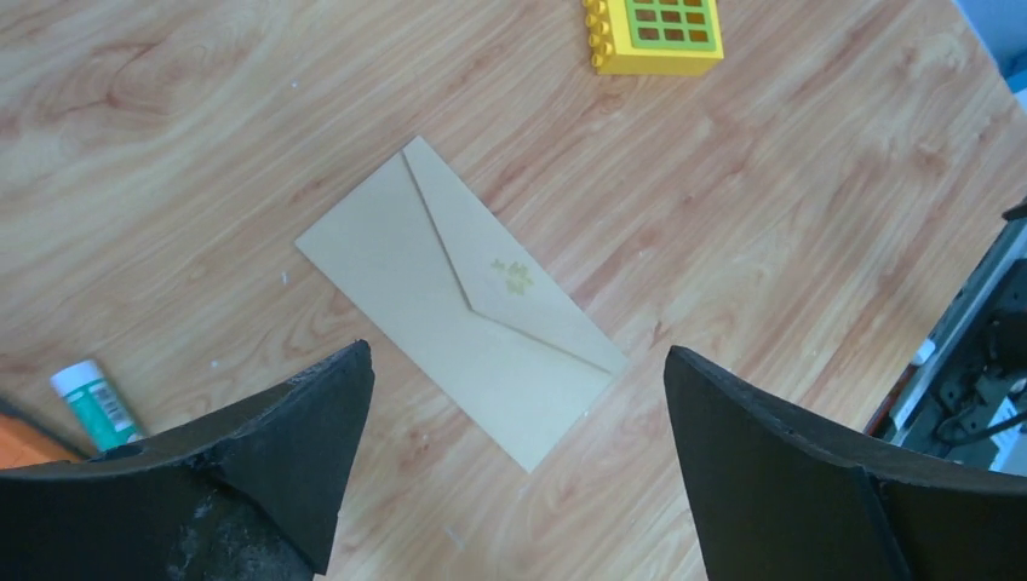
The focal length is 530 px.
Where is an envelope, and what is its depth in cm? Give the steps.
Position in the image: (412, 247)
Edges: (356, 188), (576, 418)
Apparent size = √((576 − 356)² + (418 − 188)²) = 318 px
True size ≈ 21.9 cm
Distance = focal length × true size / apparent size = 530 × 21.9 / 318 = 36.5 cm
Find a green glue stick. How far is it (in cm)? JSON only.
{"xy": [84, 387], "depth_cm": 27.4}
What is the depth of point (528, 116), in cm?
38.6
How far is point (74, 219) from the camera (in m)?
0.294
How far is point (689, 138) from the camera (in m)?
0.428
